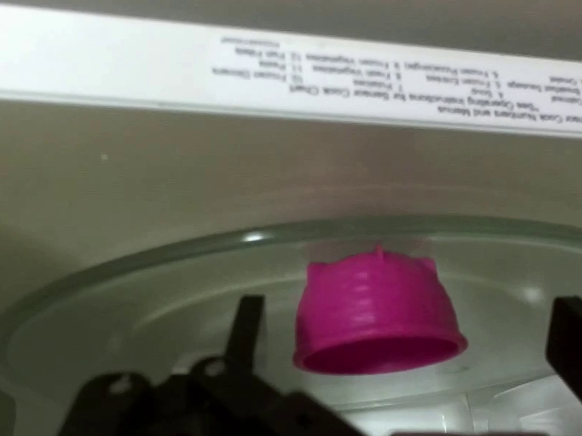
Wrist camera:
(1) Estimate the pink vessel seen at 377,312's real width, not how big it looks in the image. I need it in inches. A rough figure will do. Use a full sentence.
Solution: For the pink vessel seen at 377,312, the width is 2 inches.
